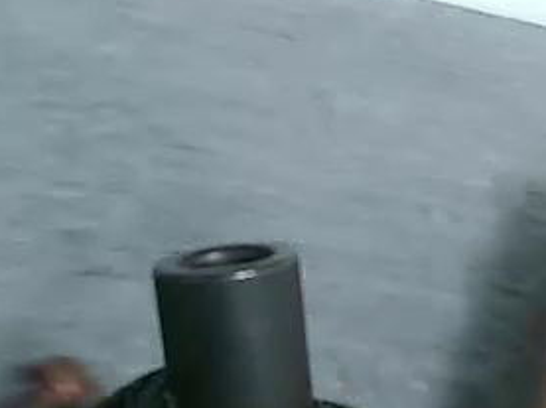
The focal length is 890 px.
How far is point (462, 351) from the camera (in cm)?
26.9
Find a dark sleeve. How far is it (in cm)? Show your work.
Pixel: (231, 338)
Opposite edges: (172, 400), (309, 386)
Span in the image = sqrt((309 - 172)^2 + (400 - 386)^2) = 138 px
True span: about 1.7 cm
Depth = focal length * true span / span in the image = 890 * 1.7 / 138 = 11.0 cm
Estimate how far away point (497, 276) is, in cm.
29.6
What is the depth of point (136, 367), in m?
0.247
